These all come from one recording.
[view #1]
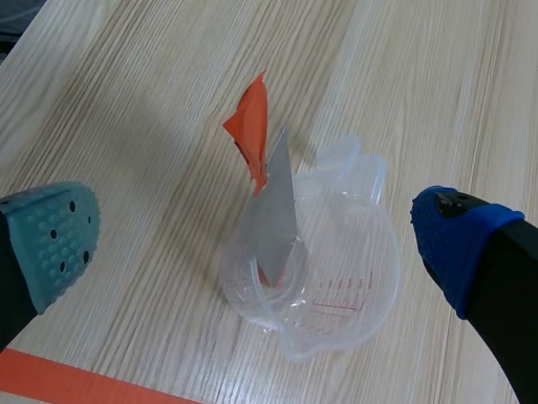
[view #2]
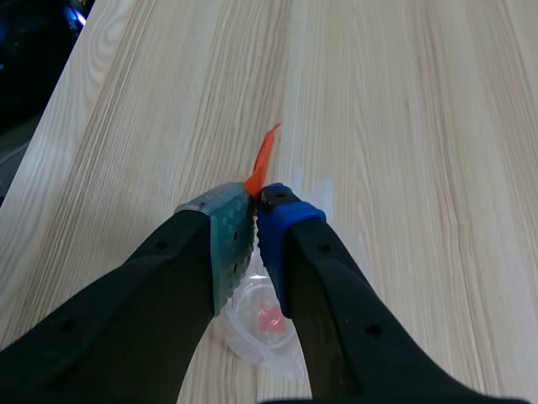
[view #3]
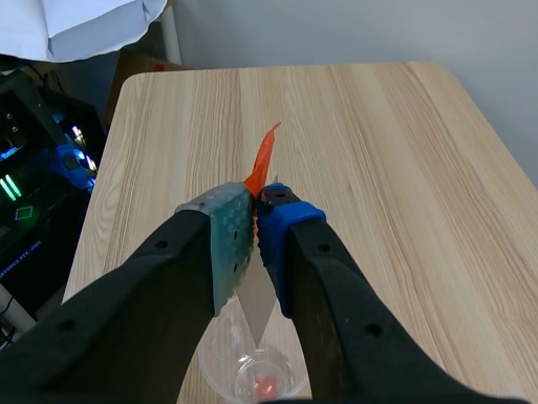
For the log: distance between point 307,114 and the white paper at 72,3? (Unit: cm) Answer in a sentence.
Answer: Point 307,114 and the white paper at 72,3 sit about 51.4 centimeters from each other.
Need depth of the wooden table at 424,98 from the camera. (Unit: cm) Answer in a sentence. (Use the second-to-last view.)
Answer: The distance between the lens and the wooden table at 424,98 is 45.1 centimeters.
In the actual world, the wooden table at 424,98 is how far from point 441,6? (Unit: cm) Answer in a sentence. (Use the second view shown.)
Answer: Measured in 3D, the distance from the wooden table at 424,98 to point 441,6 is 18.7 centimeters.
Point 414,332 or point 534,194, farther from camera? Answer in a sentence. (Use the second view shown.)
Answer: Ranking point 414,332 and point 534,194 by depth, the farther comes out as point 534,194.
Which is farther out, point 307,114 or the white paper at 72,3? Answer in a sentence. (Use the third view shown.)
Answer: Between point 307,114 and the white paper at 72,3, the one lying at greater depth is the white paper at 72,3.
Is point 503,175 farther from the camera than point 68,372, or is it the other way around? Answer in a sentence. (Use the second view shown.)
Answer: Given point 503,175 and point 68,372, the farther one from the lens is point 503,175.
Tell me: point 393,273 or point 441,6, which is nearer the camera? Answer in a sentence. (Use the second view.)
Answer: Of point 393,273 and point 441,6, the shallower in depth is point 393,273.
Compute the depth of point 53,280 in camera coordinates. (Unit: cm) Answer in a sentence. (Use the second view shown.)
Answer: Measured from the camera, point 53,280 is 29.4 centimeters away.
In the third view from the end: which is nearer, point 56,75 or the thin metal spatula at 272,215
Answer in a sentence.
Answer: Looking at point 56,75 and the thin metal spatula at 272,215, what sits nearer the lens is the thin metal spatula at 272,215.
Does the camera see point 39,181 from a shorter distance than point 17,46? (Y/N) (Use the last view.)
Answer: N
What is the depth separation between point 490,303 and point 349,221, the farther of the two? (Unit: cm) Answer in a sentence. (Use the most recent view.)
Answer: The distance from the camera to point 349,221 exceeds that to point 490,303 by 7.9 centimeters.
